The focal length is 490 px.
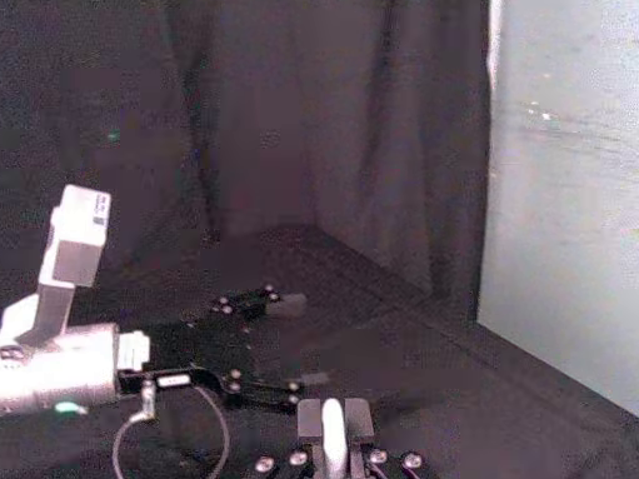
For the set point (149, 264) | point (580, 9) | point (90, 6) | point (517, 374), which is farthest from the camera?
point (149, 264)

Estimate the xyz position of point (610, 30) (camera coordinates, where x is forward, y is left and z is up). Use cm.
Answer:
(65.4, -38.4, 27.6)

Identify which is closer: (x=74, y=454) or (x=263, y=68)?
(x=74, y=454)

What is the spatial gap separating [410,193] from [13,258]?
655 mm

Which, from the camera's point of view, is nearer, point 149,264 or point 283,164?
point 149,264

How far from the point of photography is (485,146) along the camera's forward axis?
0.83 metres

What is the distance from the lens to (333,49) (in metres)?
0.77

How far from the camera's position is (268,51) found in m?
0.75

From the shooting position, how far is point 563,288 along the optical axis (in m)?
0.82

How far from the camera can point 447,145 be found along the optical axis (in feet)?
2.78

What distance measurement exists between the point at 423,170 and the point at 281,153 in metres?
0.25

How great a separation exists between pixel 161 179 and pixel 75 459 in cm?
44.0

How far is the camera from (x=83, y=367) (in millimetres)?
333

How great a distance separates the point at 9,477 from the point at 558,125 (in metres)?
0.81

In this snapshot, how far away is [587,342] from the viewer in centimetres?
81.0

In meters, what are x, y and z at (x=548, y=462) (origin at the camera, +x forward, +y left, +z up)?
(0.408, -0.185, -0.181)

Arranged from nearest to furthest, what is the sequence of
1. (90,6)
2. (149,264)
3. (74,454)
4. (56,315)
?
(56,315), (74,454), (90,6), (149,264)

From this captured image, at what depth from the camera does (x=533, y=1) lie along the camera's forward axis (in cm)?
72.9

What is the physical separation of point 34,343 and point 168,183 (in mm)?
481

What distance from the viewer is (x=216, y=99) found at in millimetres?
751

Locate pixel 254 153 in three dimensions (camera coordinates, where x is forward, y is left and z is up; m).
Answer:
(0.811, 0.108, 0.143)

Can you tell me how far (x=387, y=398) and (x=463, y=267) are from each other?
49.2cm

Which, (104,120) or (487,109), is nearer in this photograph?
(104,120)
